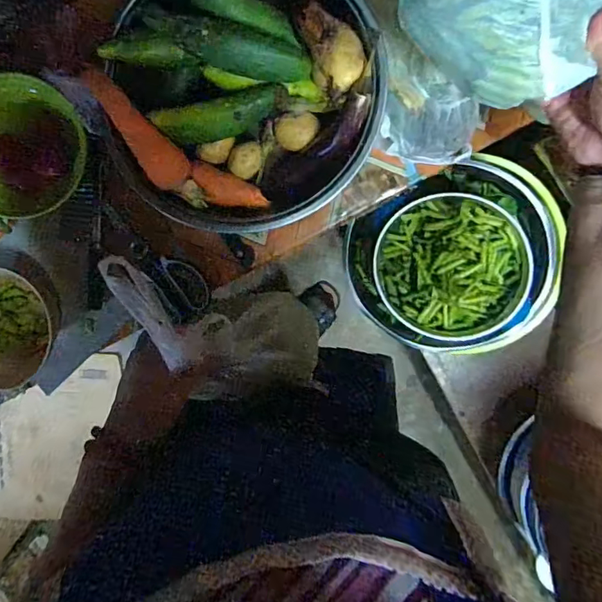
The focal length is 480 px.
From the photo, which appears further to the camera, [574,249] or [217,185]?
[217,185]

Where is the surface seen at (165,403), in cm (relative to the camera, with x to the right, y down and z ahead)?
(-13.3, 9.5, 46.7)

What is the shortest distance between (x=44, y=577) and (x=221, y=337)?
0.788 ft

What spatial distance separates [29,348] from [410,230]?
56.4cm

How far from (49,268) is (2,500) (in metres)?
1.267

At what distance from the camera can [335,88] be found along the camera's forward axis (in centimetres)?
45.2

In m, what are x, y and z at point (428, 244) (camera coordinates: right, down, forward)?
(0.173, -0.086, 0.694)

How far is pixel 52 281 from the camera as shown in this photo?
0.599m

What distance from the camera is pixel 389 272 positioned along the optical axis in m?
0.739

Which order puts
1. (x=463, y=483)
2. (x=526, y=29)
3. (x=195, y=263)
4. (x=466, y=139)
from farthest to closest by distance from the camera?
(x=463, y=483), (x=195, y=263), (x=466, y=139), (x=526, y=29)

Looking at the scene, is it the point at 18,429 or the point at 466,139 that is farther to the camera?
the point at 18,429

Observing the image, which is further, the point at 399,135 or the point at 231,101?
the point at 399,135

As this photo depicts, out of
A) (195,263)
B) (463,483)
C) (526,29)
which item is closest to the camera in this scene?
(526,29)

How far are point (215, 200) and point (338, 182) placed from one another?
131mm

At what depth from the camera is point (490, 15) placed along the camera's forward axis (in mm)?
331

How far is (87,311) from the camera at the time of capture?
1.996ft

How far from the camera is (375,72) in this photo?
0.445 metres

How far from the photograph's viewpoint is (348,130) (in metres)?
0.474

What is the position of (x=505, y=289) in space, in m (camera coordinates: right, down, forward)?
(0.280, -0.025, 0.719)

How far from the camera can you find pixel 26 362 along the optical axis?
2.112 feet

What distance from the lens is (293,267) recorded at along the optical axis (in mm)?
1265

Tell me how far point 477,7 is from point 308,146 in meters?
0.226

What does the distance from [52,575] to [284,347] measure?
0.930 ft
